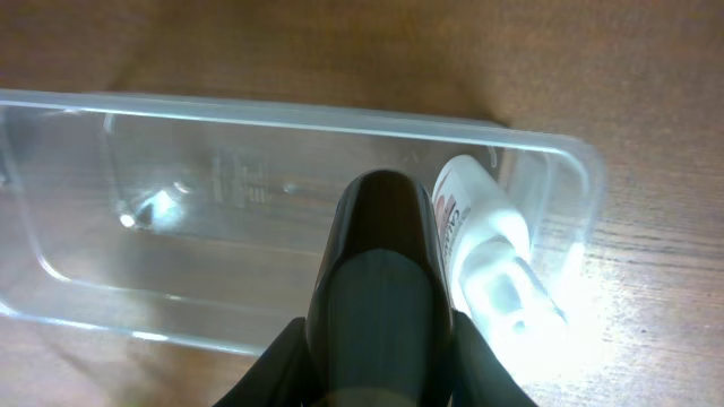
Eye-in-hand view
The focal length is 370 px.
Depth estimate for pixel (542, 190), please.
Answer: Estimated at 25.1 centimeters.
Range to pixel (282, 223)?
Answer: Depth: 28.4 centimeters.
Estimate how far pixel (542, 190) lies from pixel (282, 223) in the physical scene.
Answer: It's about 18.9 centimeters.
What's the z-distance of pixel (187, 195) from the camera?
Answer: Depth: 28.5 centimeters.
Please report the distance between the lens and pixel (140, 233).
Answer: Close to 30.3 centimeters.
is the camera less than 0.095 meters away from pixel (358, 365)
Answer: Yes
